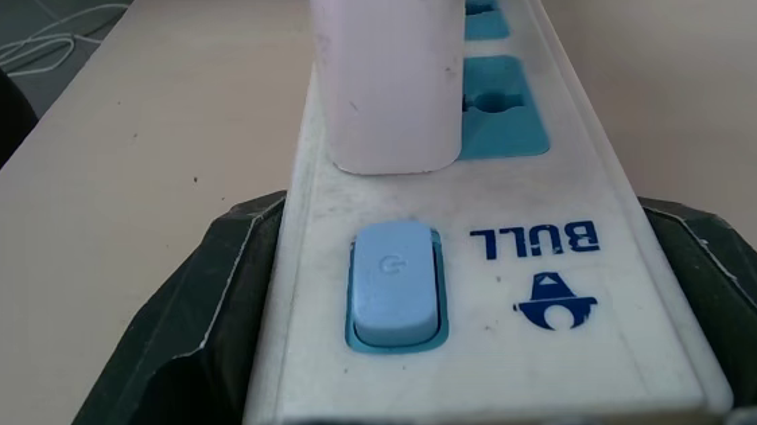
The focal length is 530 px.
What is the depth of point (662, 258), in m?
0.073
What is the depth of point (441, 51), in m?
0.078
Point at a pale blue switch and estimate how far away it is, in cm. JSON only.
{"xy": [396, 314], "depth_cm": 6.6}
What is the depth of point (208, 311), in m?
0.063
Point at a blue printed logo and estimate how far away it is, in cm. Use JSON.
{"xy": [551, 292], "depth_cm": 7.0}
